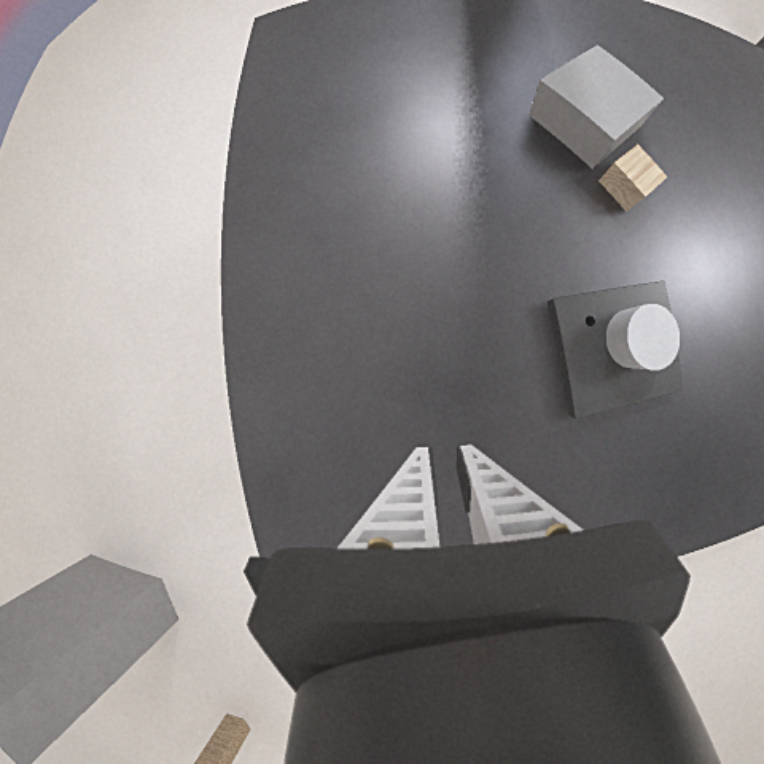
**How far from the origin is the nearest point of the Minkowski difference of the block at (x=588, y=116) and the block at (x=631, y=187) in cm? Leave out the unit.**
0.9

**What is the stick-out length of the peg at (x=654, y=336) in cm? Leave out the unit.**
2.8

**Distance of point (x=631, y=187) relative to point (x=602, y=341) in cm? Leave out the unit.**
10.1

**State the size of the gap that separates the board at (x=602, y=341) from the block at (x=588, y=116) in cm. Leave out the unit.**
8.5

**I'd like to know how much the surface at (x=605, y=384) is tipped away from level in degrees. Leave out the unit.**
0

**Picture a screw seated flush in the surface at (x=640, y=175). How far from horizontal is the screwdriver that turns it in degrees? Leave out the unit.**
89

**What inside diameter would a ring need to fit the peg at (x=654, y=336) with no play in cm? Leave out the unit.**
3.5

